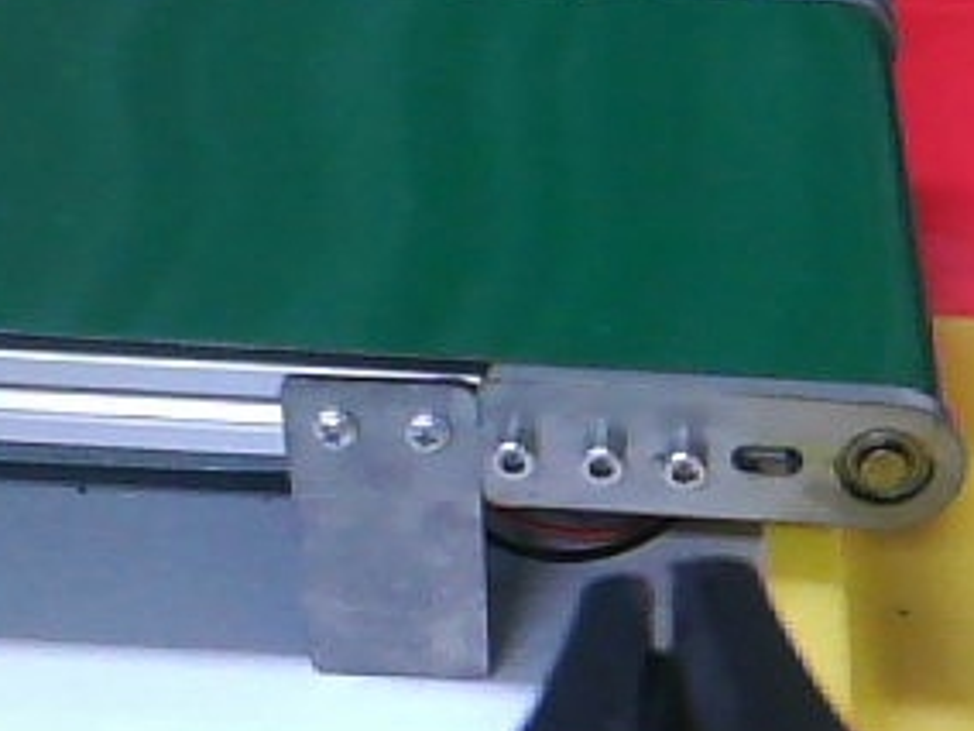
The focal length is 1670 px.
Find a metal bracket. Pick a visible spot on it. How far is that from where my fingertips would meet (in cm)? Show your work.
Where the fingertips would meet: pixel (687, 702), depth: about 11.7 cm
Metal bracket: pixel (385, 451), depth: about 29.1 cm
Ahead = object depth - fingertip depth = 29.1 - 11.7 = 17.4 cm
Right of the fingertips: about -5.1 cm
Down from the fingertips: about 0.4 cm
Total distance = sqrt(ahead^2 + right^2 + down^2) = sqrt(17.4^2 + (-5.1)^2 + 0.4^2) = 18.1 cm
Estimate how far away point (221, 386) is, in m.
0.29
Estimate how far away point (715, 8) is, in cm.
39.7
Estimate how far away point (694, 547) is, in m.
0.34
